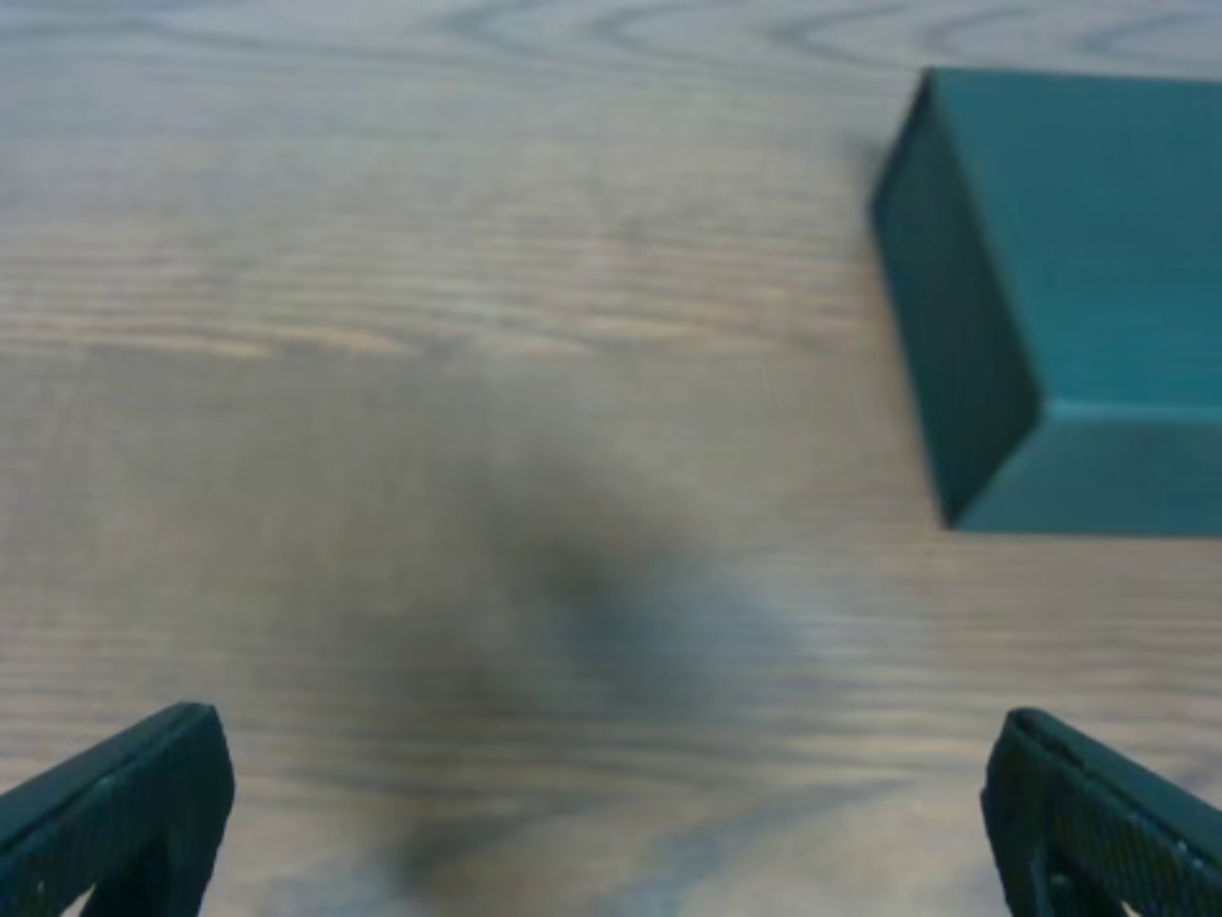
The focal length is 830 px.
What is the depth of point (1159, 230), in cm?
29.8
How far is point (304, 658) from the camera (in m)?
0.282
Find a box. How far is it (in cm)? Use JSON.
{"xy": [1141, 230], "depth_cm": 29.8}
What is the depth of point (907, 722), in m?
0.280
